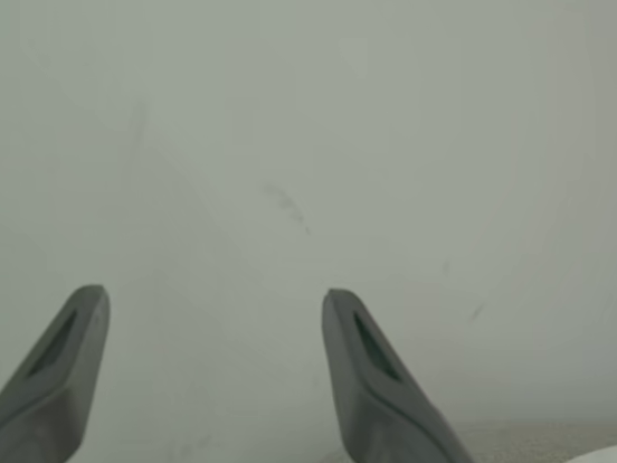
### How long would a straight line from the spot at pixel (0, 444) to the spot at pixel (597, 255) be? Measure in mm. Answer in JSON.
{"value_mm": 467}

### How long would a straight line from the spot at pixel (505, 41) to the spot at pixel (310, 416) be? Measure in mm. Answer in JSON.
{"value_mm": 319}

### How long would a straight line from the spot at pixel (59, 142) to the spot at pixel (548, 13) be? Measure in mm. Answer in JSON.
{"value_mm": 337}

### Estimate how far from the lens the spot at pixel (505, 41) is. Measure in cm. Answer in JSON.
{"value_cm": 39.0}

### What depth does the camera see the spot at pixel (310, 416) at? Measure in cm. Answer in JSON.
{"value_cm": 46.1}

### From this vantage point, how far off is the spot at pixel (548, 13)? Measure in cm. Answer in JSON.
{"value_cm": 38.9}

